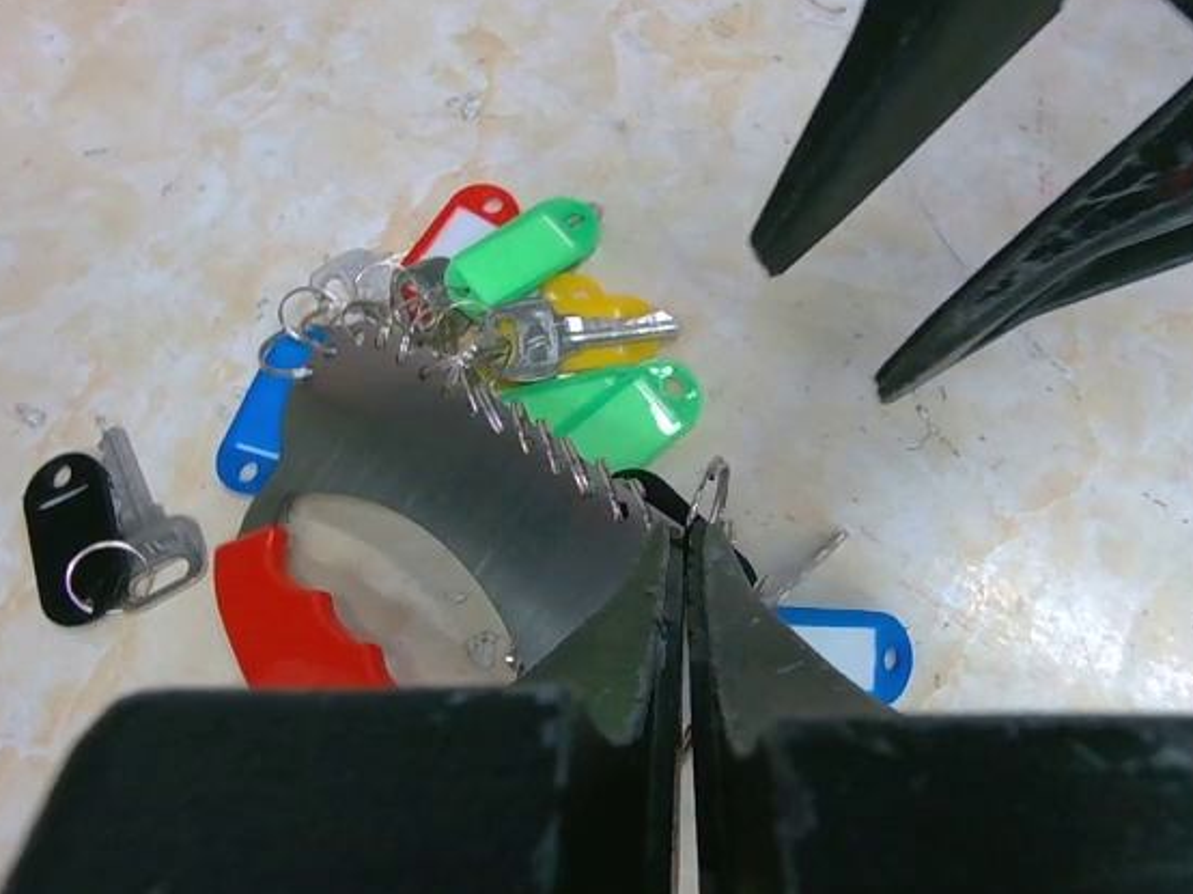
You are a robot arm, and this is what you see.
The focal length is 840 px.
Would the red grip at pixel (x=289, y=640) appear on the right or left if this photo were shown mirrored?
right
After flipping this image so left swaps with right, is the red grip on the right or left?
right
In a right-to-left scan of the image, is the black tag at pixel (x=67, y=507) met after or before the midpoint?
after
